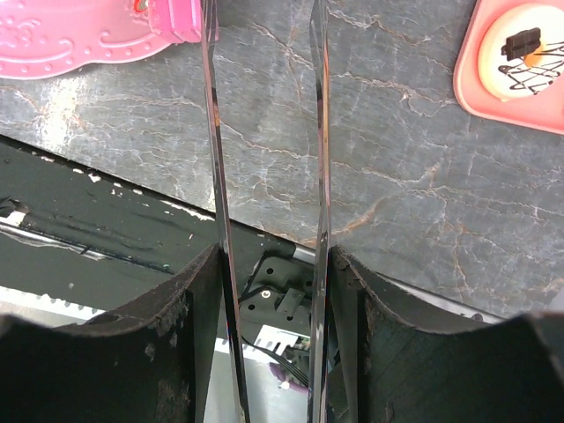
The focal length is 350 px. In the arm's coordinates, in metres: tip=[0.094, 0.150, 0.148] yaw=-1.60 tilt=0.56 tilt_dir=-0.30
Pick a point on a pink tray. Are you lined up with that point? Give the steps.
Pink tray: pixel (539, 112)
Where the gripper would land: (247, 175)
Error right in the picture ≈ 0.264 m
Error up in the picture ≈ 0.046 m
Picture right, in the arm's axes = (cos(yaw), sin(yaw)) = (cos(-1.60), sin(-1.60)) = (-0.029, -1.000)
Picture up, in the arm's axes = (-sin(yaw), cos(yaw)) = (1.000, -0.029)
Move = error right * picture right + error up * picture up = 0.264 * (-0.029, -1.000) + 0.046 * (1.000, -0.029) = (0.038, -0.265) m
New position = tip + move = (0.094, 0.150) + (0.038, -0.265) = (0.132, -0.115) m
Length of the move = sqrt(0.038^2 + (-0.265)^2) = 0.268 m
Lined up (within 0.02 m)? 0.268 >= 0.02, so no
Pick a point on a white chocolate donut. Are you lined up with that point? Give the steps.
White chocolate donut: pixel (522, 48)
Where the gripper would land: (247, 175)
Error right in the picture ≈ 0.200 m
Error up in the picture ≈ 0.094 m
Picture right, in the arm's axes = (cos(yaw), sin(yaw)) = (cos(-1.60), sin(-1.60)) = (-0.029, -1.000)
Picture up, in the arm's axes = (-sin(yaw), cos(yaw)) = (1.000, -0.029)
Move = error right * picture right + error up * picture up = 0.200 * (-0.029, -1.000) + 0.094 * (1.000, -0.029) = (0.088, -0.203) m
New position = tip + move = (0.094, 0.150) + (0.088, -0.203) = (0.182, -0.053) m
Length of the move = sqrt(0.088^2 + (-0.203)^2) = 0.221 m
Lined up (within 0.02 m)? 0.221 >= 0.02, so no
